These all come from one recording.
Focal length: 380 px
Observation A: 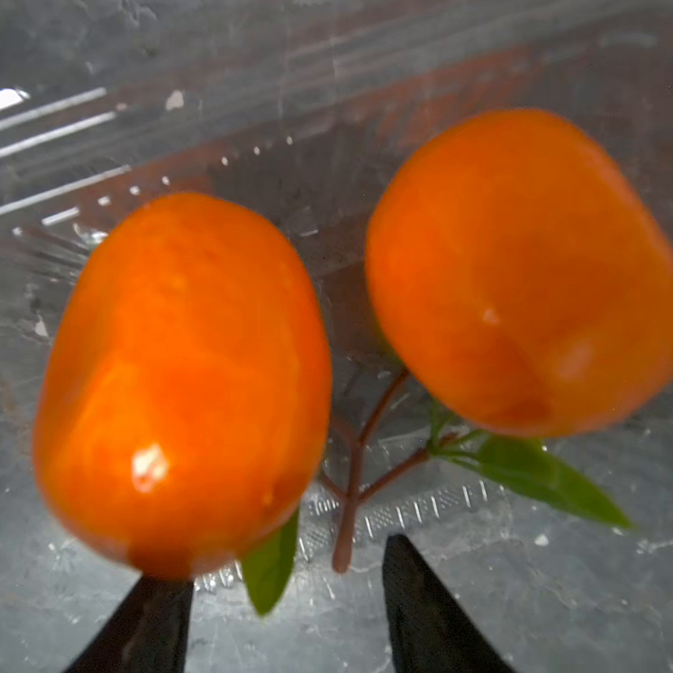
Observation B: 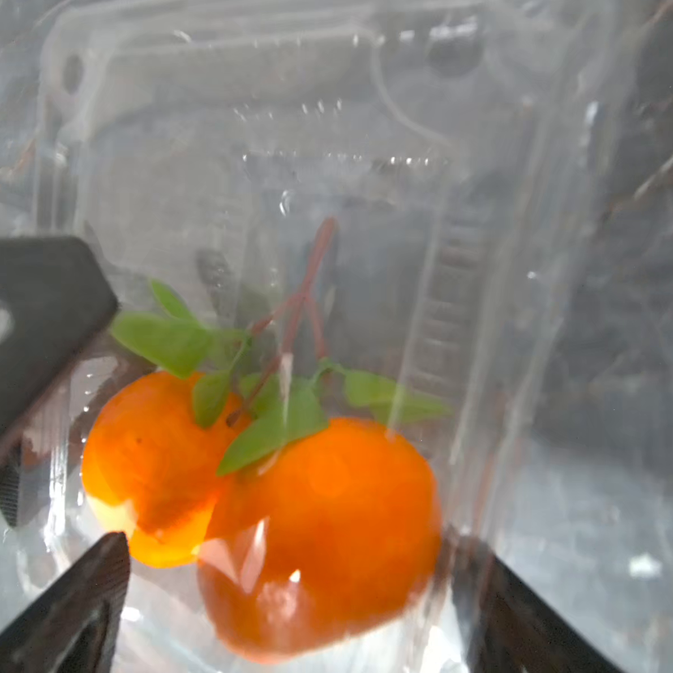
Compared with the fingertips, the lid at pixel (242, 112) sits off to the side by 2.4 cm to the left.
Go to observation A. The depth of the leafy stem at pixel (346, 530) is 12.6 cm.
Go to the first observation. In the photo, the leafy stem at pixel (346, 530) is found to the right of the gripper.
